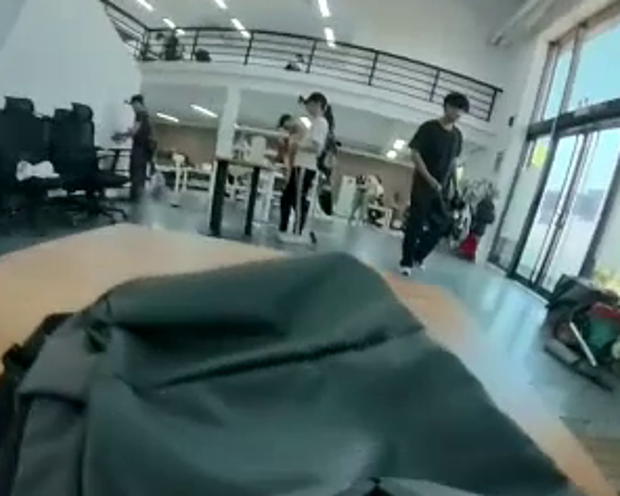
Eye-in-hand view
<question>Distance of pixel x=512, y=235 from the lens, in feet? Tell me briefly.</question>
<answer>Pixel x=512, y=235 sits 15.1 ft from the camera.</answer>
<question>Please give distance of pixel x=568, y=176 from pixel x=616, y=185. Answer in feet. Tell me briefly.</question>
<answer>The straight-line distance between pixel x=568, y=176 and pixel x=616, y=185 is 3.2 ft.</answer>
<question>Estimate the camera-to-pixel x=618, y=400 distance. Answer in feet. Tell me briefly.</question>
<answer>Pixel x=618, y=400 appears at a camera distance of 4.0 ft.</answer>
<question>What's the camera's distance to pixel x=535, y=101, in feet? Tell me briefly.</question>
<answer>The z-distance from the camera to pixel x=535, y=101 is 15.1 ft.</answer>
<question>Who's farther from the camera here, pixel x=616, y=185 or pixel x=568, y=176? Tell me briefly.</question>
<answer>Of pixel x=616, y=185 and pixel x=568, y=176, the camera is farther from pixel x=568, y=176.</answer>
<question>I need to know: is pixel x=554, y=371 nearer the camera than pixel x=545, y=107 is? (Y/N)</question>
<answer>Y</answer>
